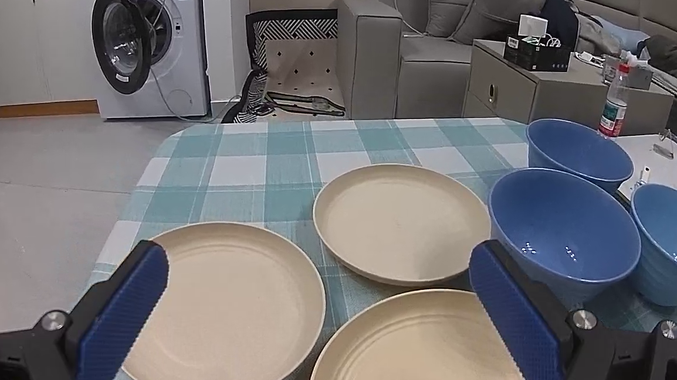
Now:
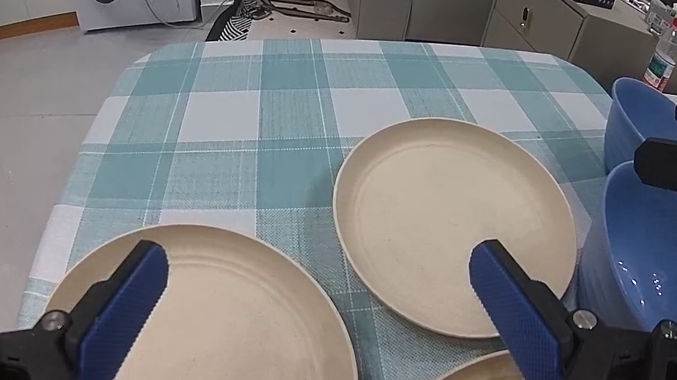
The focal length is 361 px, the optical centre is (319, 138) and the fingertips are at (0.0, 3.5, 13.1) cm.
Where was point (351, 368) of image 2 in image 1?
[322, 312]
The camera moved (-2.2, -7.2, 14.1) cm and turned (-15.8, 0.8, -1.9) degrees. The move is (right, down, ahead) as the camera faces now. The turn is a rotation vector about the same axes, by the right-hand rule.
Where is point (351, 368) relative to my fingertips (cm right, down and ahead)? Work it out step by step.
In image 1: (322, 312)
Lens distortion: too large to triangulate
Depth by eye: about 16.1 cm
Right of the camera: about 1.7 cm
Down from the camera: about 12.1 cm
From the fingertips = (right, down, depth) - fingertips = (1.7, 12.1, 16.1) - (0.0, 3.5, 13.1) = (1.7, 8.6, 3.0) cm
Would closing now pinch that exact spot? no
